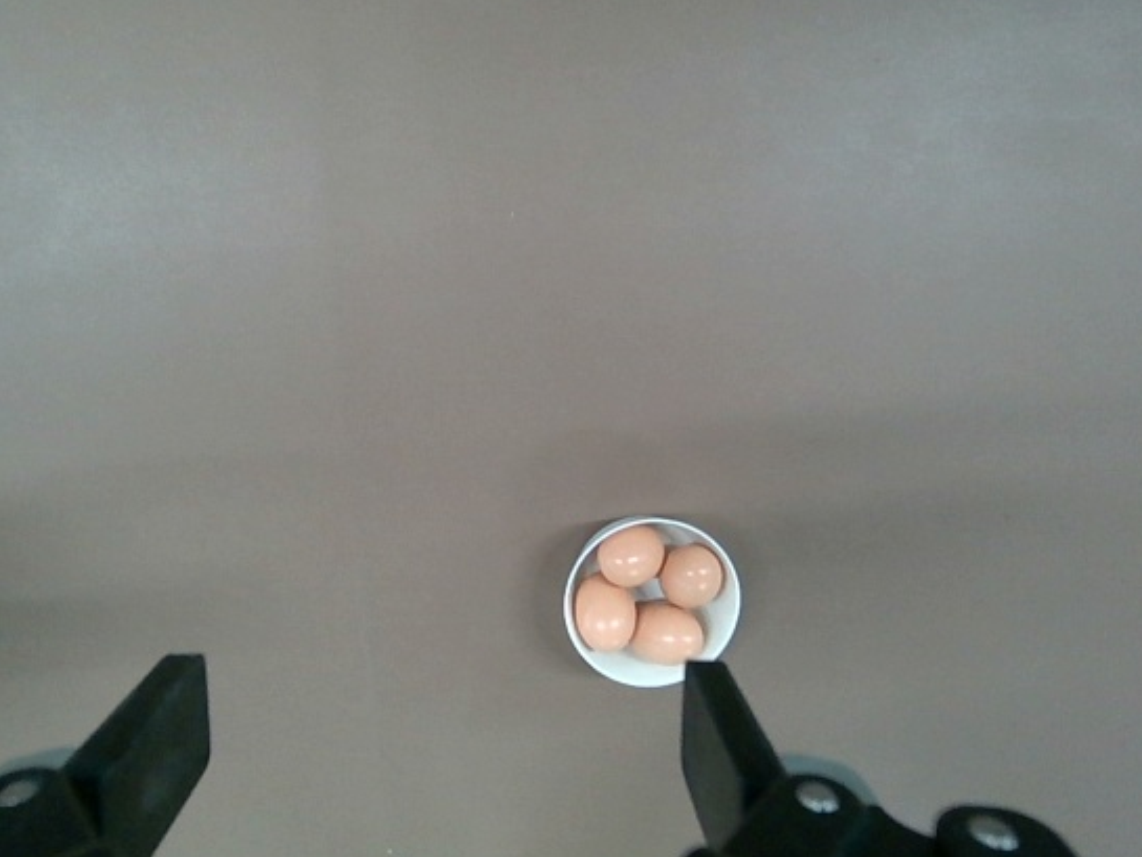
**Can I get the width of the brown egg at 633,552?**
4.6cm.

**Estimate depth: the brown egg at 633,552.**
53.8cm.

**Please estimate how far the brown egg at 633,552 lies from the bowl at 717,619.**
8.1cm.

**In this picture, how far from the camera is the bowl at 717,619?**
55.7cm.

